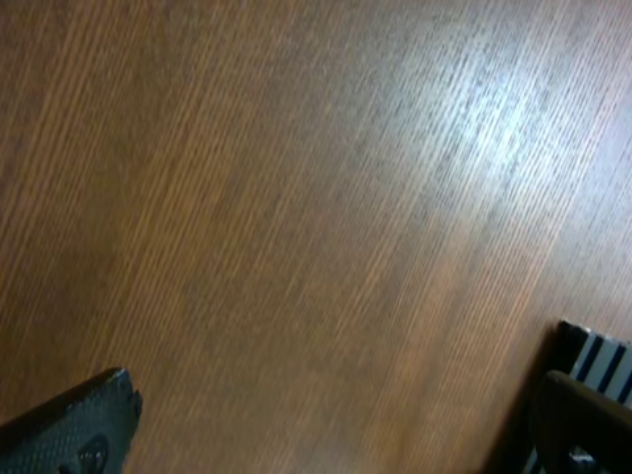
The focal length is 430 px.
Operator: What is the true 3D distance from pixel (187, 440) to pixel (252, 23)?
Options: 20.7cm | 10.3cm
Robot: 20.7cm
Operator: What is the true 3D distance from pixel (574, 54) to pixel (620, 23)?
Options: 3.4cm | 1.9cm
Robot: 3.4cm
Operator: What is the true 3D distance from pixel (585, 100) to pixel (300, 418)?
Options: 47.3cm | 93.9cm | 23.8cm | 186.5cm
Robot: 23.8cm
